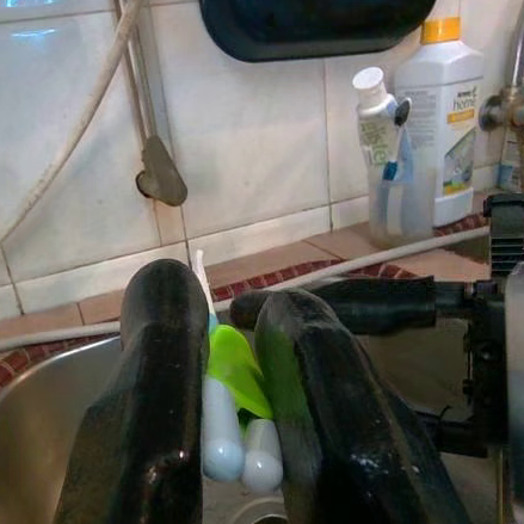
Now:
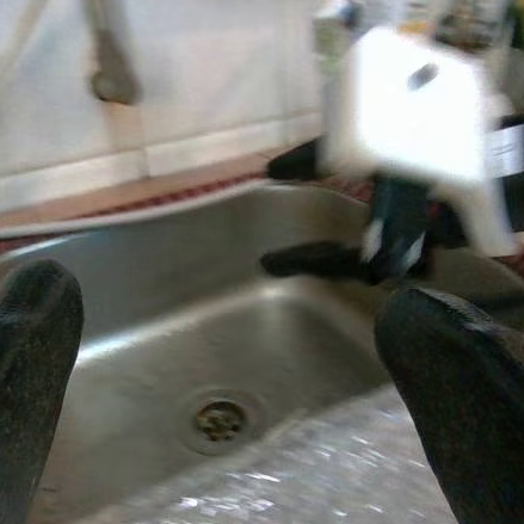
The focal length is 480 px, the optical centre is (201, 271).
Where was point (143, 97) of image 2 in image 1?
[188, 194]
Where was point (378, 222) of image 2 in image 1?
moved
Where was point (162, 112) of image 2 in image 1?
[207, 205]
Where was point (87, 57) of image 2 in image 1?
[134, 159]
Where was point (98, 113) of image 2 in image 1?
[143, 210]
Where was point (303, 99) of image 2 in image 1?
[349, 184]
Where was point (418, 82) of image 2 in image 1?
moved
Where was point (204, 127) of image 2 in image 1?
[249, 217]
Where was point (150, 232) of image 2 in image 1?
hidden
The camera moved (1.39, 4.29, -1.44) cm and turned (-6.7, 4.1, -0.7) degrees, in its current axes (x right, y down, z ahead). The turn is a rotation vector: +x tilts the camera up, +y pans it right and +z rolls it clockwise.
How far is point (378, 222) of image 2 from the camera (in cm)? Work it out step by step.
In image 1: it moved, so can't triangulate
Depth by eye ~ 16.4 cm
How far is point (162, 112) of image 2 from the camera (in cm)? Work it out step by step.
In image 1: (207, 205)
Lens distortion: small
Without the rotation = (207, 205) rotated by (6.7, -4.1, 0.7) degrees = (173, 146)
Parallax in y = 146 - 112 = 34 px
Pixels from centre = 146 - 271 = -125 px
Depth = (focal length * move down - pixels from centre * move ahead) / parallax = (480 * 4.29 - (-125) * (-1.44)) / 34 = (2059.2 - 180) / 34 = 1879.2 / 34 = 55.3 cm
